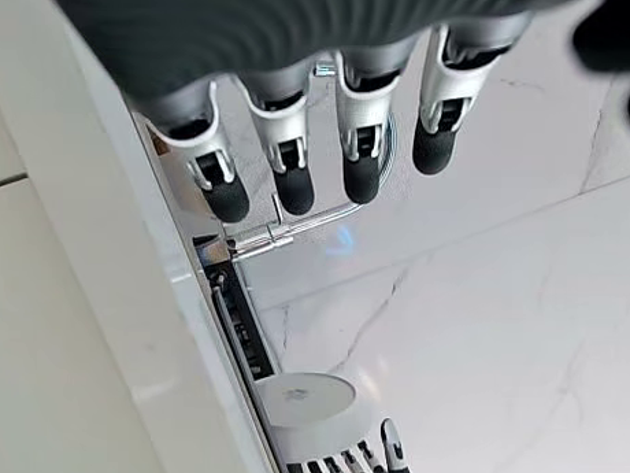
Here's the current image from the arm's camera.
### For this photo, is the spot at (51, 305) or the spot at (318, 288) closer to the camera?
The spot at (51, 305)

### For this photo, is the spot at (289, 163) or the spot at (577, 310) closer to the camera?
The spot at (289, 163)

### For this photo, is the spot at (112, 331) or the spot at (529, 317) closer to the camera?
The spot at (112, 331)

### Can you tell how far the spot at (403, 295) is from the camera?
Around 819 mm

